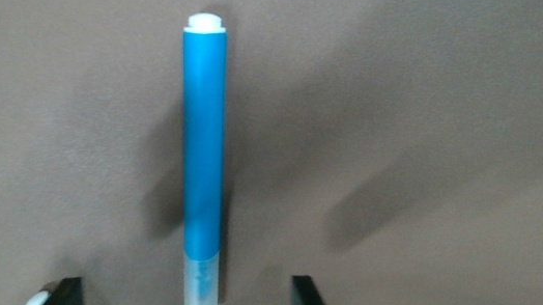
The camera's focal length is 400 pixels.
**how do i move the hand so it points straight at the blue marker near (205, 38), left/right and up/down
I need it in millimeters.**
Right: 8 millimetres and up: 97 millimetres

